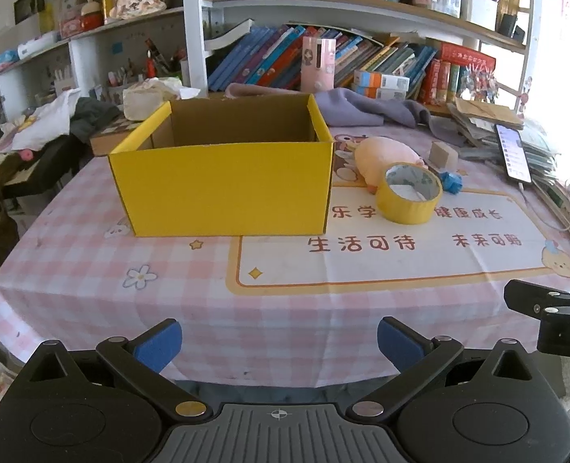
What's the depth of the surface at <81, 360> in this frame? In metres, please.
That's 0.074 m.
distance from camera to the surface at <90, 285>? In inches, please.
11.3 in.
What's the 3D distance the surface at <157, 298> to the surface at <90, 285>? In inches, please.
Somewhere around 3.6 in.
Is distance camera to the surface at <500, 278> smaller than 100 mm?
No.
